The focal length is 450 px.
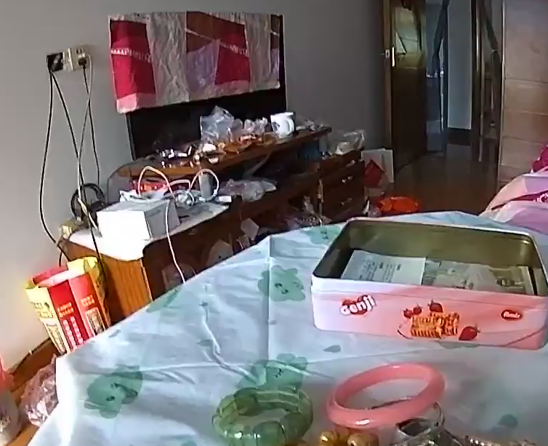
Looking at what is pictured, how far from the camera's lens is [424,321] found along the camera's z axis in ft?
1.101

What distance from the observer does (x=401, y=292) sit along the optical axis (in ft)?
1.103

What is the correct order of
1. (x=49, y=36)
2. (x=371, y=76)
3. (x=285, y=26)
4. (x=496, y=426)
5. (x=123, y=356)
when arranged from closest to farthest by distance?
(x=496, y=426)
(x=123, y=356)
(x=49, y=36)
(x=285, y=26)
(x=371, y=76)

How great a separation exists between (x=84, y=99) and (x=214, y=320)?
1424 millimetres

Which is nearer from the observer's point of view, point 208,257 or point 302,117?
point 208,257

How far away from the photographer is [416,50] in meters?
3.637

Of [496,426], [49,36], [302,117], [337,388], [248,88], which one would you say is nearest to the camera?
[496,426]

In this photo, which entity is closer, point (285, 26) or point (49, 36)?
point (49, 36)

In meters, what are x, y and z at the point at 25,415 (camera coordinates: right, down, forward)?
(-0.810, 0.525, 1.153)

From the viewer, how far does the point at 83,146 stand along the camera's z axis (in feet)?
5.069

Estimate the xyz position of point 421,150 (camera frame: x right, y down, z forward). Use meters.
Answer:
(1.317, -0.708, 3.970)

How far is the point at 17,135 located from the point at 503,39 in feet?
9.824

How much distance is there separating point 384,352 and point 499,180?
3250mm

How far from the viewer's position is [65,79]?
57.08 inches

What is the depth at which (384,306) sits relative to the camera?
0.345 metres

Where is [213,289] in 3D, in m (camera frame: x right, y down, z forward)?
(-0.062, 0.065, 0.451)

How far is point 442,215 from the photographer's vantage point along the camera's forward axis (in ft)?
1.907

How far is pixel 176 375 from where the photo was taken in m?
0.322

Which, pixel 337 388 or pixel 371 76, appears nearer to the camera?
pixel 337 388

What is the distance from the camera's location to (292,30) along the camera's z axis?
2.401 meters

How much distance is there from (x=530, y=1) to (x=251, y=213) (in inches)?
100.47

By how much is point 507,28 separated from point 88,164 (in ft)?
9.208

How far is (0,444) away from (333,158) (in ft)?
5.862
